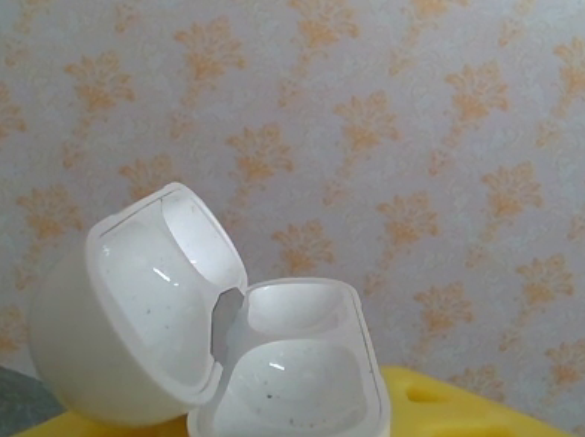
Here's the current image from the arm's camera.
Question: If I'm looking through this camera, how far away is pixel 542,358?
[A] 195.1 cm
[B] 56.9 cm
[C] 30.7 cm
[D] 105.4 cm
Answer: [B] 56.9 cm

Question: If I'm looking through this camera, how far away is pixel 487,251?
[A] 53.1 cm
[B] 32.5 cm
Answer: [A] 53.1 cm

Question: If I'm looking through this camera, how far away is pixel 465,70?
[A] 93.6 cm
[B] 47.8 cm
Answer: [B] 47.8 cm

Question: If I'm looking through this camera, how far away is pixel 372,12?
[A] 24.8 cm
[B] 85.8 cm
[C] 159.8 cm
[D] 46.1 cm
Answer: [D] 46.1 cm

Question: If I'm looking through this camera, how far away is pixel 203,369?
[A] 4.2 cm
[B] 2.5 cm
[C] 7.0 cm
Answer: [C] 7.0 cm

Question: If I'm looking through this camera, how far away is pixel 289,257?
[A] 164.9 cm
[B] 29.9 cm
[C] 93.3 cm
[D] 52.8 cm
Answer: [D] 52.8 cm

